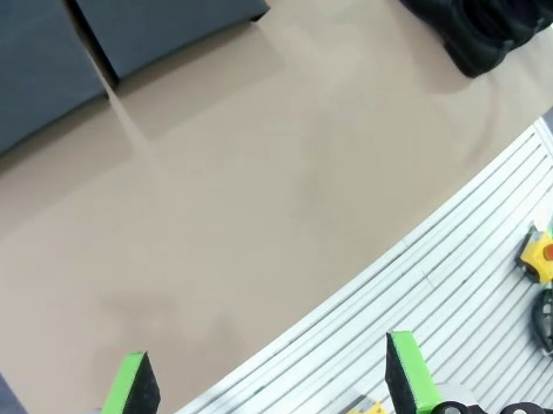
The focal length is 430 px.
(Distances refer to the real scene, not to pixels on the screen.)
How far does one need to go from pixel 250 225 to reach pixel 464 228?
454mm

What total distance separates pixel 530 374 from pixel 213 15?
0.875 m

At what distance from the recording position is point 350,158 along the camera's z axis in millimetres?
564

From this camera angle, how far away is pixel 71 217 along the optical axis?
0.461 metres

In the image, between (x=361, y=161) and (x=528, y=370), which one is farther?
(x=528, y=370)

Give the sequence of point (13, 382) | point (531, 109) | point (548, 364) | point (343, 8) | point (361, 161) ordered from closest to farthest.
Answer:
1. point (13, 382)
2. point (361, 161)
3. point (343, 8)
4. point (531, 109)
5. point (548, 364)

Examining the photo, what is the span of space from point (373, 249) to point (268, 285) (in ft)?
0.489

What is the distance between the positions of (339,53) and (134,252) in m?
0.399

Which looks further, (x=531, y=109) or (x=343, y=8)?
(x=531, y=109)

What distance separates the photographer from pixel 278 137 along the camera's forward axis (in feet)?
1.787

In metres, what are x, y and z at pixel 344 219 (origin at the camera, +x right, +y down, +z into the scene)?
(0.088, 0.016, 0.544)

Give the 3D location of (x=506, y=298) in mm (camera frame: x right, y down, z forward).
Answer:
(459, 176, 749)

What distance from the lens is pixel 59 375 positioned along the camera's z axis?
420 mm

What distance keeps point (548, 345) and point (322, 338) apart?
1.635ft

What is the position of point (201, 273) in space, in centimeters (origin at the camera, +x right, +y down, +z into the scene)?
(-8.7, 7.7, 48.7)

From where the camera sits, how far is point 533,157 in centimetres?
84.1

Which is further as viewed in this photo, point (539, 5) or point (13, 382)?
point (539, 5)

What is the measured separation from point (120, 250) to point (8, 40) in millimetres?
283

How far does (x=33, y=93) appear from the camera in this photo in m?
0.405

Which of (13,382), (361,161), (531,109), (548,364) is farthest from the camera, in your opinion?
(548,364)

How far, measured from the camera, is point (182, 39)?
470mm

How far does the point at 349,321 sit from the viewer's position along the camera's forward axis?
66.3 cm

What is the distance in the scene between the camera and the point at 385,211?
1.842 feet
